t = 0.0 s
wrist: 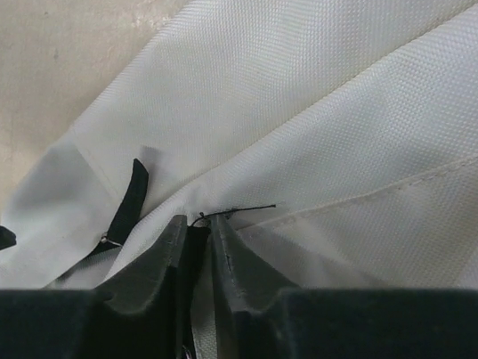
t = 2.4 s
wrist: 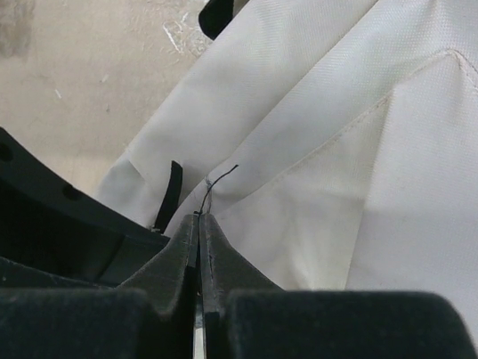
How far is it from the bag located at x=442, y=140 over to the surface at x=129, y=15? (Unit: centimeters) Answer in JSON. {"answer_cm": 22.2}
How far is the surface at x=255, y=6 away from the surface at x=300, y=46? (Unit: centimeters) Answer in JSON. {"answer_cm": 3.1}
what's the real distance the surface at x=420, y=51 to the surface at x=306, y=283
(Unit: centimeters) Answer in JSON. {"answer_cm": 11.1}
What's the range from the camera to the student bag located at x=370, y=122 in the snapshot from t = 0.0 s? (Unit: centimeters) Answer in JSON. {"answer_cm": 10.8}
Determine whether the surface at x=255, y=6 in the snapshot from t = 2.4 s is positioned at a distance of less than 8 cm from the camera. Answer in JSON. {"answer": false}
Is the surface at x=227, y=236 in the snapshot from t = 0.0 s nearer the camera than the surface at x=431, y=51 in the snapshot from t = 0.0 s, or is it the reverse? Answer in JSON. {"answer": "surface at x=431, y=51 in the snapshot from t = 0.0 s"}
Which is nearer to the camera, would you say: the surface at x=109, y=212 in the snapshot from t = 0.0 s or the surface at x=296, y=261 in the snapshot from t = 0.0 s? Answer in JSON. {"answer": "surface at x=296, y=261 in the snapshot from t = 0.0 s"}
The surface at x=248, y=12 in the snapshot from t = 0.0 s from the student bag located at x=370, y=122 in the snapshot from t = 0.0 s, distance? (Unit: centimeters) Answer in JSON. {"answer_cm": 4.9}
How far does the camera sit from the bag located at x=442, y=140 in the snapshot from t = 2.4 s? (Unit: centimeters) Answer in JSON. {"answer_cm": 15.3}
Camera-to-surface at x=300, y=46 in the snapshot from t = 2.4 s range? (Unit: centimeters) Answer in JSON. {"answer_cm": 18.0}
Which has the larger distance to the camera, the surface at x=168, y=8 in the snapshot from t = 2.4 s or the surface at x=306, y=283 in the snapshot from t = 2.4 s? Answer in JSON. {"answer": "surface at x=168, y=8 in the snapshot from t = 2.4 s"}
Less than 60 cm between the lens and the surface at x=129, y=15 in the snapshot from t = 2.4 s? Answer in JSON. {"answer": true}
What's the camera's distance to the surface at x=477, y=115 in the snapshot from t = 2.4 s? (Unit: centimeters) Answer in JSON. {"answer_cm": 15.0}
